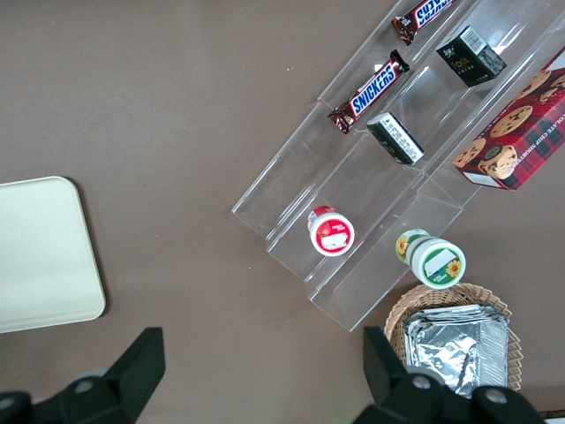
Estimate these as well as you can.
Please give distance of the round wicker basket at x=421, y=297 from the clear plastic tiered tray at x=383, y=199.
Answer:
19 centimetres
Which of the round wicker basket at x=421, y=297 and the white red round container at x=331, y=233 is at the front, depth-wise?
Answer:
The white red round container
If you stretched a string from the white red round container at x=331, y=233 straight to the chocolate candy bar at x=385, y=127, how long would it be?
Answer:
14 centimetres
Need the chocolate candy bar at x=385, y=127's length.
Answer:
8 centimetres
